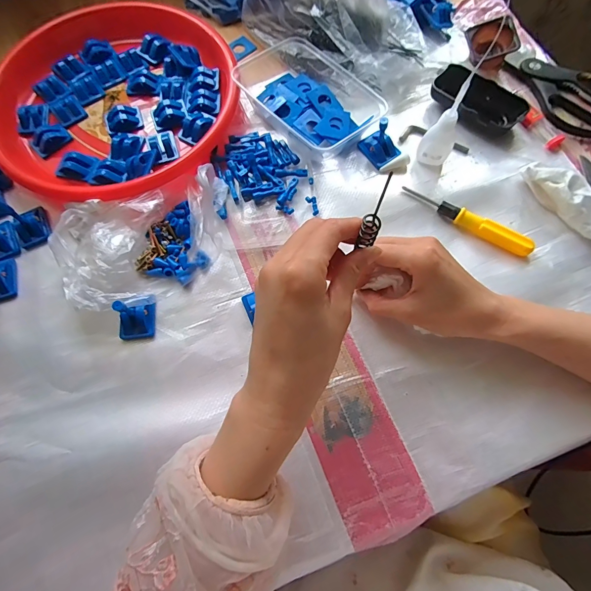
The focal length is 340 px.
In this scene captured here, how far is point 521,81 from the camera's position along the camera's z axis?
0.444 meters

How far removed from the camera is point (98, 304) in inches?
12.75

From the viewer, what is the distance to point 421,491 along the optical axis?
0.958ft

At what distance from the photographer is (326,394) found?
12.59 inches

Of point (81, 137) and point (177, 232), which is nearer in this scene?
point (177, 232)

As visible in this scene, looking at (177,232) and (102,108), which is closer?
(177,232)

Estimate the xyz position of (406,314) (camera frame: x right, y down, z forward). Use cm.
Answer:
(9.9, 1.7, 30.6)

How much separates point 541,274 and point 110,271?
43.5cm

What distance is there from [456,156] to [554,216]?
0.125 meters

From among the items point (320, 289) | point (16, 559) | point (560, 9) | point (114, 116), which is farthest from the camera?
point (560, 9)

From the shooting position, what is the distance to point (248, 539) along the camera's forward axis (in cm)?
19.3

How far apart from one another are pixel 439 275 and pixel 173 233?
272 mm

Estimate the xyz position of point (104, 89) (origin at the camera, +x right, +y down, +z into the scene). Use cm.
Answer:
(-25.5, -27.4, 44.8)

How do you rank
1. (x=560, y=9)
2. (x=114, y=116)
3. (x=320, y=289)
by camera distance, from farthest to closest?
(x=560, y=9), (x=114, y=116), (x=320, y=289)

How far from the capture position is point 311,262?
19.8 cm

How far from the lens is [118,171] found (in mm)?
392

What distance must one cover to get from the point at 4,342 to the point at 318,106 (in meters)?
0.435

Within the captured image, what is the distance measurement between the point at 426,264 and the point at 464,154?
214mm

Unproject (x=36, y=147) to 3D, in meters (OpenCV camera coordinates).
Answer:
(-0.320, -0.183, 0.414)

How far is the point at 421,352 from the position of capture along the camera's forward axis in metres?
0.334

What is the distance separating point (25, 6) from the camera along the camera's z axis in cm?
52.2

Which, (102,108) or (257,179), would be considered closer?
(257,179)

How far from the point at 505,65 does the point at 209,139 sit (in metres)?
0.395
